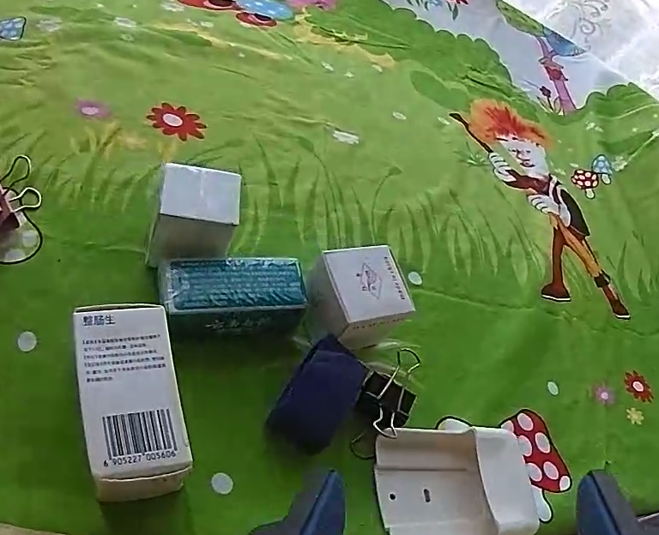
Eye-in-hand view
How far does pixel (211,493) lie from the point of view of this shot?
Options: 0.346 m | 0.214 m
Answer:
0.214 m
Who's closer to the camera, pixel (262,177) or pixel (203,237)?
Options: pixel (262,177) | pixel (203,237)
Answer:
pixel (203,237)
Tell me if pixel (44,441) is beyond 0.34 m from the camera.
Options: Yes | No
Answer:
No
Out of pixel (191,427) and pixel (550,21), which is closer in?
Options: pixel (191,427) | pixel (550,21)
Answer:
pixel (191,427)
